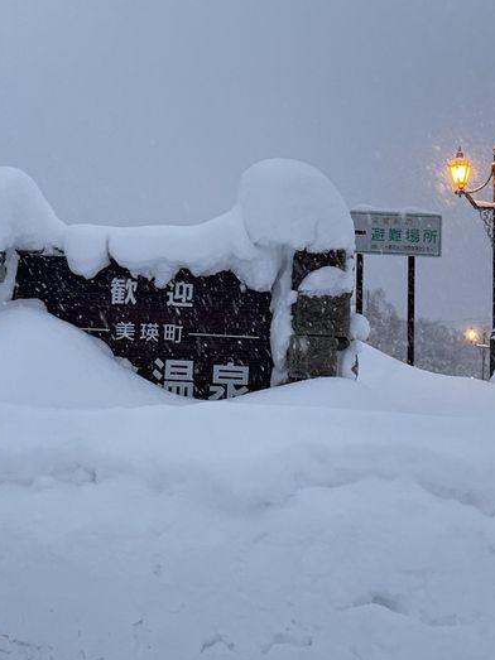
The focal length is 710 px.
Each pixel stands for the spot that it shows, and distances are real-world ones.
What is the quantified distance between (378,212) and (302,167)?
5348 mm

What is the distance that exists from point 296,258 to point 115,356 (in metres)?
1.94

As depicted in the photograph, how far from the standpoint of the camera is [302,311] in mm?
6457

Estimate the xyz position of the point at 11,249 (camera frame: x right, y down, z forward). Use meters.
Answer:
(-2.28, -0.78, 6.71)

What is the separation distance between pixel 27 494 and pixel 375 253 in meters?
9.15

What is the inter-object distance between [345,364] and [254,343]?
872 millimetres

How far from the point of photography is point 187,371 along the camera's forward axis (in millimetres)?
6717

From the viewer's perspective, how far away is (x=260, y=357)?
6.76m

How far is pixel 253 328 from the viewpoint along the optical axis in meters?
6.72

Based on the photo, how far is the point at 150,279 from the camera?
6.71 metres

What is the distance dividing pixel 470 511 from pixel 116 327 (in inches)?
166

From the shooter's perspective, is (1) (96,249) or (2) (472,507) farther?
(1) (96,249)

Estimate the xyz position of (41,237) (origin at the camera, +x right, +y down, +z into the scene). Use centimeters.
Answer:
(-199, -89, 670)

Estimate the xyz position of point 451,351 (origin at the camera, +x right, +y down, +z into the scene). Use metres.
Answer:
(21.54, 2.17, 76.83)

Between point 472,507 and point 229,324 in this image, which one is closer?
point 472,507

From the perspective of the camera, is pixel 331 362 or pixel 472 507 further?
pixel 331 362

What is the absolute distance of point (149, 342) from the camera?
22.1ft

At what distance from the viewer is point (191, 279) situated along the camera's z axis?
264 inches

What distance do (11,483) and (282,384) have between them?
3.61m

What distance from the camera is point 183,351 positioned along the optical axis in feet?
22.0

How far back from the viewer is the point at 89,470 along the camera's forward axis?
3.37 meters
